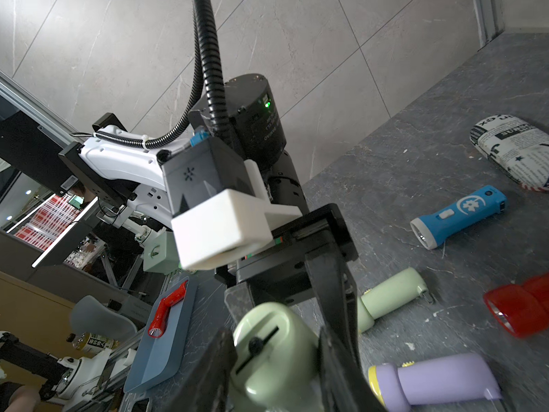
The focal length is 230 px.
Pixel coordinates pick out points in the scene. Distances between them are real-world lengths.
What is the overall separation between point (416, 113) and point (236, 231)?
64.3 centimetres

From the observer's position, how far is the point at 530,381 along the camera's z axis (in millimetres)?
223

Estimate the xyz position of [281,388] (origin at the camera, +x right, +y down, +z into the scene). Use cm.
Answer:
(0.2, 5.6, 7.5)

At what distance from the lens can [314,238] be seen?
145 millimetres

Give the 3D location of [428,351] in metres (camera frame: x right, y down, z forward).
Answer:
(0.194, 0.171, 0.287)

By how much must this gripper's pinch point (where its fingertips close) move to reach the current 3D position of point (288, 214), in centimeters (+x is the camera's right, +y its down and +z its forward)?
(0.7, -4.6, 4.8)

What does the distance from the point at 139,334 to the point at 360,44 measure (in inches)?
41.33

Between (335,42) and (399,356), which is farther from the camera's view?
(335,42)

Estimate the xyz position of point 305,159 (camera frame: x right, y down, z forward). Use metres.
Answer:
(0.099, -0.141, 0.745)

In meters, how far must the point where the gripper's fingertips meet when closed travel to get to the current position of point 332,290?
0.048

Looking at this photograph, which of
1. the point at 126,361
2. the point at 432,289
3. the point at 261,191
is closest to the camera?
the point at 261,191

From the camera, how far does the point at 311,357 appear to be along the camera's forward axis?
0.083m

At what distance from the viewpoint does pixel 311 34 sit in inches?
22.42

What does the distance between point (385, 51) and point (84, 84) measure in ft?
2.534

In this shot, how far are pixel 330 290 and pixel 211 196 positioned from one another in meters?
0.085

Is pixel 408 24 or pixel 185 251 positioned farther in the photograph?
pixel 408 24

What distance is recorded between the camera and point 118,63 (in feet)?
1.851

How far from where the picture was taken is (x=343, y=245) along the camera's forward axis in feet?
0.519

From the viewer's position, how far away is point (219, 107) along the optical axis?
0.385 feet

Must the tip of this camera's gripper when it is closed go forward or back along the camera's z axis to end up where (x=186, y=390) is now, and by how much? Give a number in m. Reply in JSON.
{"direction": "back", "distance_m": 0.035}

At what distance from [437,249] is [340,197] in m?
0.249

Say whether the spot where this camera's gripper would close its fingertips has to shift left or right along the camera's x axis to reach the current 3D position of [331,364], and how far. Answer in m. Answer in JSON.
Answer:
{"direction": "right", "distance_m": 0.017}

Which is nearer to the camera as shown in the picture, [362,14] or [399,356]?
[399,356]

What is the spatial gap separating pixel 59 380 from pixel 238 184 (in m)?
1.055

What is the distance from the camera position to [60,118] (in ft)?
2.034

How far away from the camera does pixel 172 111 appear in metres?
0.632

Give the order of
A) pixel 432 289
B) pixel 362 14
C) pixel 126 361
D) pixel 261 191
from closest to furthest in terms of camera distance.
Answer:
pixel 261 191, pixel 432 289, pixel 362 14, pixel 126 361
